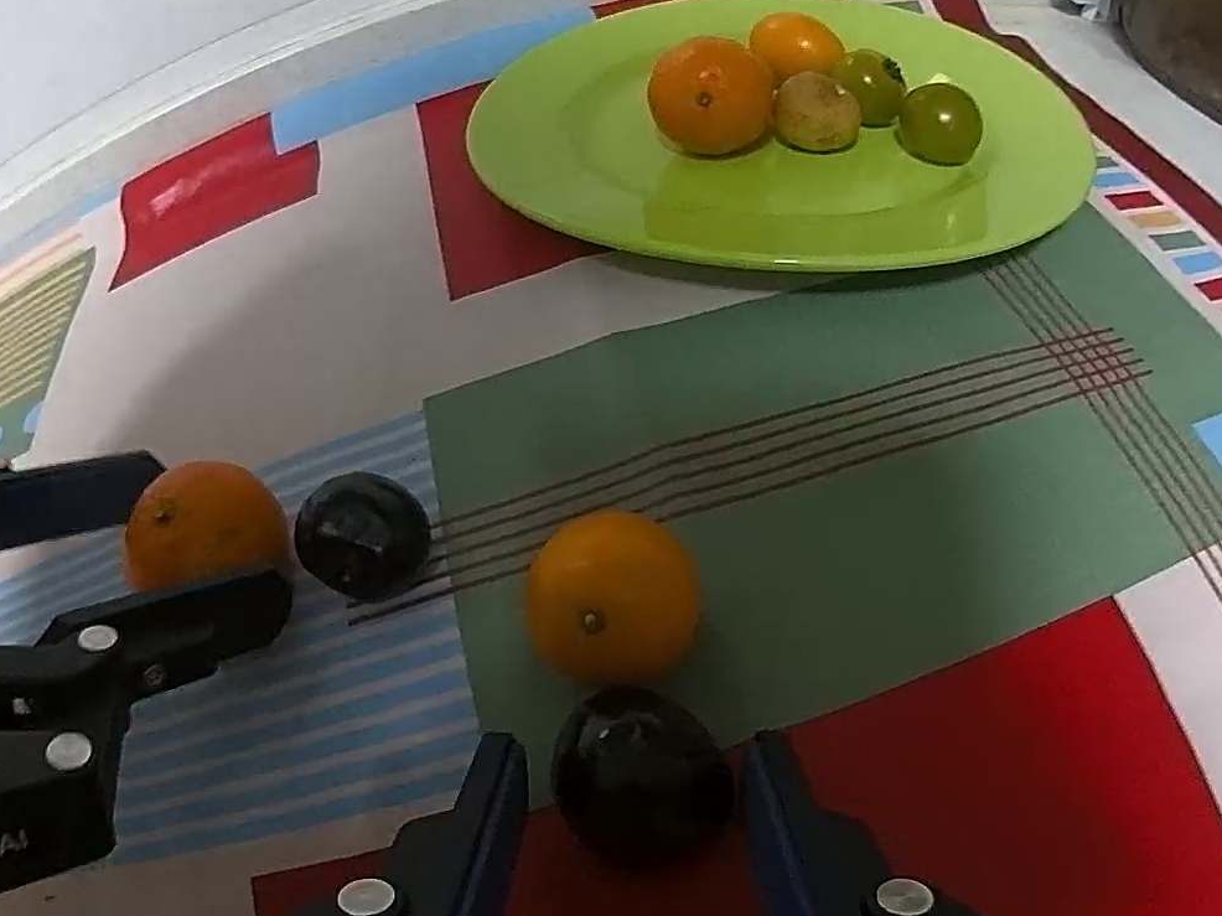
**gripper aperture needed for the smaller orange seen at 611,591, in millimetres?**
~29 millimetres

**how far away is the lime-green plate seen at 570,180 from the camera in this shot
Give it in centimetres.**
~21.7 centimetres

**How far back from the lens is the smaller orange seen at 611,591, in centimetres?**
~12.0 centimetres

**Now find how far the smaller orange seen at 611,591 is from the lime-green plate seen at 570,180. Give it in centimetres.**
~15.5 centimetres

